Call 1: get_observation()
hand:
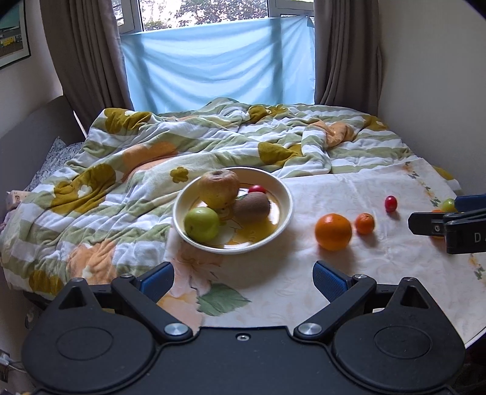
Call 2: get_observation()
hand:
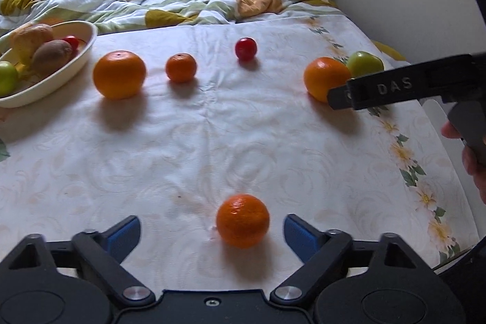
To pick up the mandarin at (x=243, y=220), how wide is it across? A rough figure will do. About 0.04 m
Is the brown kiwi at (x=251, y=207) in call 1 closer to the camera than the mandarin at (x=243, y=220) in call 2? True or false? False
